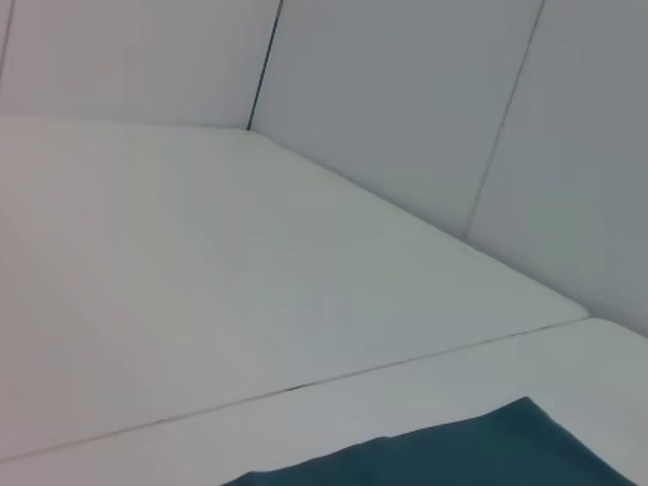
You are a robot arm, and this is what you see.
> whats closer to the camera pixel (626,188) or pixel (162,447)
pixel (162,447)
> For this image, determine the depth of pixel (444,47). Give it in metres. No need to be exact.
roughly 1.13 m
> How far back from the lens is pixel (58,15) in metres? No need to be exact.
roughly 1.06 m
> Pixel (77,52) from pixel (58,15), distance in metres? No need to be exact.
roughly 0.05 m
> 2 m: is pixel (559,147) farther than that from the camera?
nope
